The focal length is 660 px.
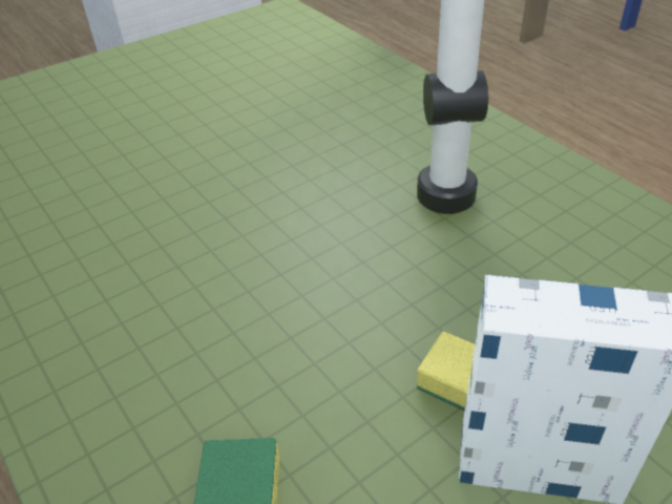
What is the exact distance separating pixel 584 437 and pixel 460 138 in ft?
1.41

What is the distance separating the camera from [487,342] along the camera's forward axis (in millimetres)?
476

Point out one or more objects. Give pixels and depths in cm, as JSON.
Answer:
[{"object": "box", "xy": [571, 385], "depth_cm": 49.1}]

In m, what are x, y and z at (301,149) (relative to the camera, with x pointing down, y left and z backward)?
(-0.160, 0.053, -1.036)

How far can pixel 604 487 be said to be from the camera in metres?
0.58

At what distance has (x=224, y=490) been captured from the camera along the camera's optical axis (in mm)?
584

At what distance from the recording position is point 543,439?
54.3cm

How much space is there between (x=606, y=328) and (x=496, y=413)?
0.12 meters

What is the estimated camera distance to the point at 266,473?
0.59 metres

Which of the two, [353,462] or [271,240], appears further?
[271,240]

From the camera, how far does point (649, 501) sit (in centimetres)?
59.0

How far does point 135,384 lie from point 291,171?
0.41 metres

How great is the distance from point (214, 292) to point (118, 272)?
132 millimetres

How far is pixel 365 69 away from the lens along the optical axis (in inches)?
48.21

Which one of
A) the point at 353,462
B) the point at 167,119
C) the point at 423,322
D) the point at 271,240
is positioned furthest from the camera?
the point at 167,119

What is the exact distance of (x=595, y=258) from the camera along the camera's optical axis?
0.83 m

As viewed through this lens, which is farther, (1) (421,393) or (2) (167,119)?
(2) (167,119)

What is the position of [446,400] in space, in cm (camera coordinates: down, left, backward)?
(15.3, -11.4, -67.5)
